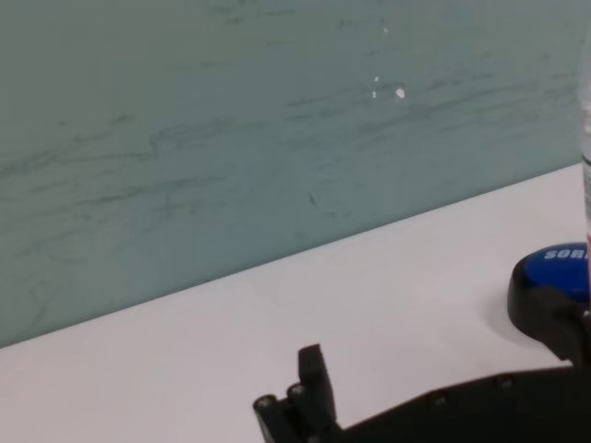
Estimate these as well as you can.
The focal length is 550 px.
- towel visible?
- No.
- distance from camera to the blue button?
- Approximately 32.4 centimeters.
